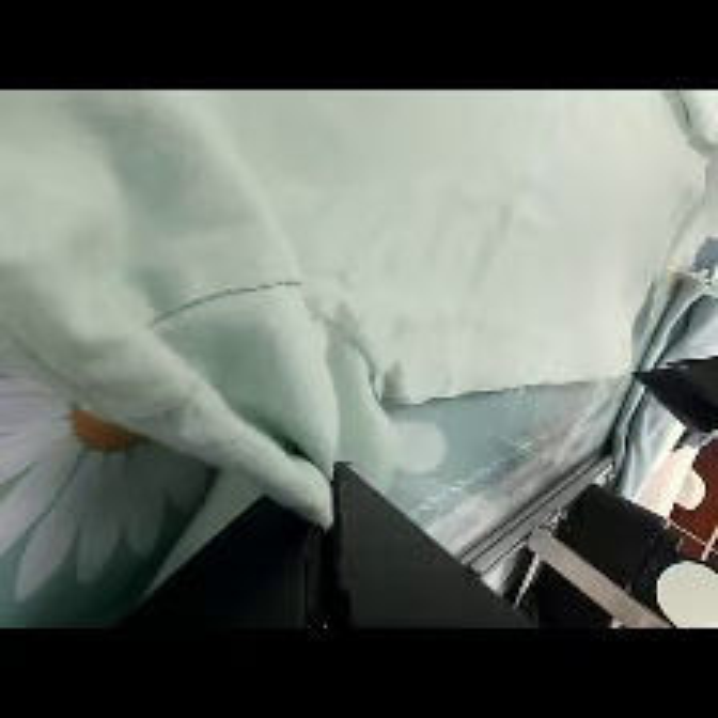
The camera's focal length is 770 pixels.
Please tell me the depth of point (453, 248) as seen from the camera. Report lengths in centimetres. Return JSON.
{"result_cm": 32.0}

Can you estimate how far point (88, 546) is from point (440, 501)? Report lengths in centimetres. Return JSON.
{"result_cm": 25.2}

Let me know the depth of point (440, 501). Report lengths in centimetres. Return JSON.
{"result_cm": 43.0}

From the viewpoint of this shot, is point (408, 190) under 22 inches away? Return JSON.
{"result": true}

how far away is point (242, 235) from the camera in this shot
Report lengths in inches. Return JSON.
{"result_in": 8.2}

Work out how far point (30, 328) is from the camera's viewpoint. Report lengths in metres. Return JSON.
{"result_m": 0.166}

